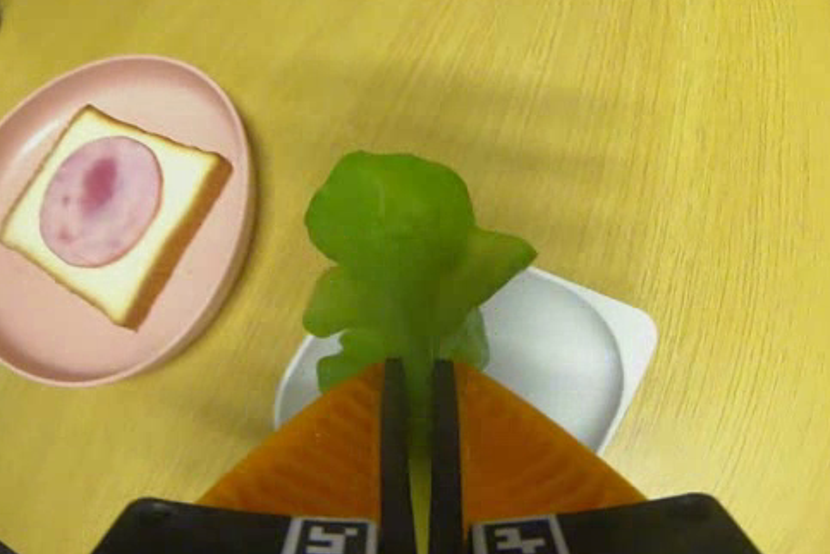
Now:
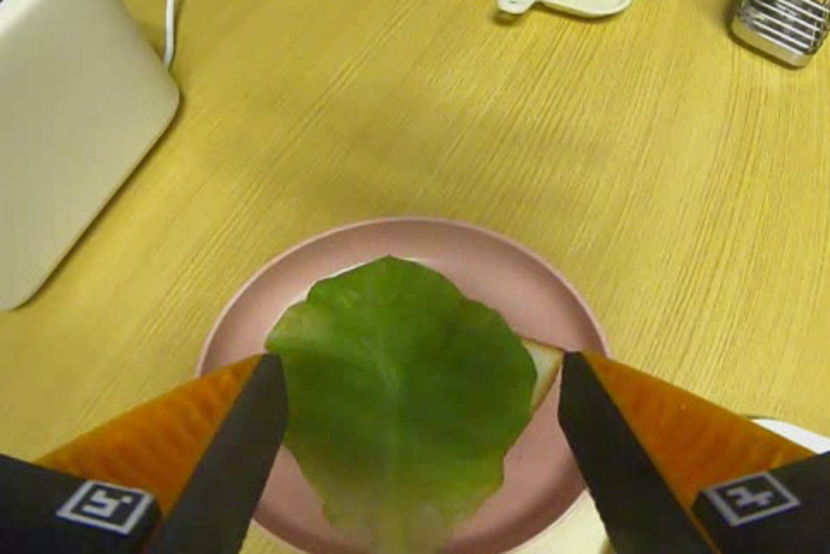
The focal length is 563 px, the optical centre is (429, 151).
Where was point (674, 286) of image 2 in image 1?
[358, 100]
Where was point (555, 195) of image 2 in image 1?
[256, 37]
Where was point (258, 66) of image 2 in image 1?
out of view
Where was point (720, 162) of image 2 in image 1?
out of view
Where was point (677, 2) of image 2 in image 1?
out of view
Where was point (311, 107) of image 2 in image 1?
[86, 7]
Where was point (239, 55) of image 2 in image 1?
out of view
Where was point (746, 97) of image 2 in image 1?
out of view
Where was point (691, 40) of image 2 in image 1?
out of view
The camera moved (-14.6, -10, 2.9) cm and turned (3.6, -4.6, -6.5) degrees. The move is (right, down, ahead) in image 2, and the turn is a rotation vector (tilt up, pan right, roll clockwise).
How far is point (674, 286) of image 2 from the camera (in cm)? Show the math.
Same point in image 1: (358, 100)
Lens distortion: too large to triangulate
Depth ≈ 28.1 cm
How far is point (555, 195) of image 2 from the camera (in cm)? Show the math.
Same point in image 1: (256, 37)
Lens distortion: too large to triangulate
Depth ≈ 32.0 cm
